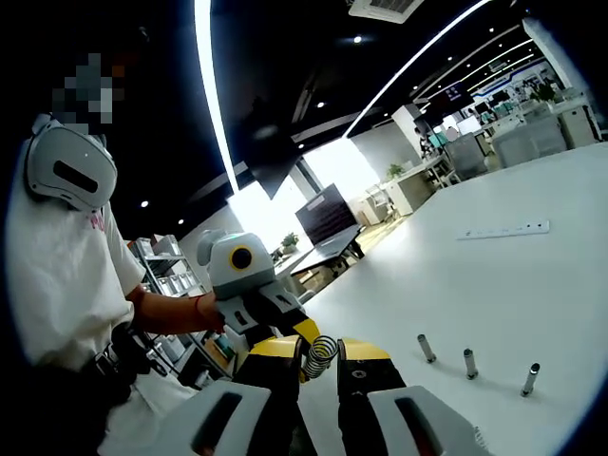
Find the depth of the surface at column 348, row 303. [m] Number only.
0.58
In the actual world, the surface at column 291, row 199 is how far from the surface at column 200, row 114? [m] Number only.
2.82
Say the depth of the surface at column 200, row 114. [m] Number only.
1.91
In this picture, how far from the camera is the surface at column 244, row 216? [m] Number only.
4.24
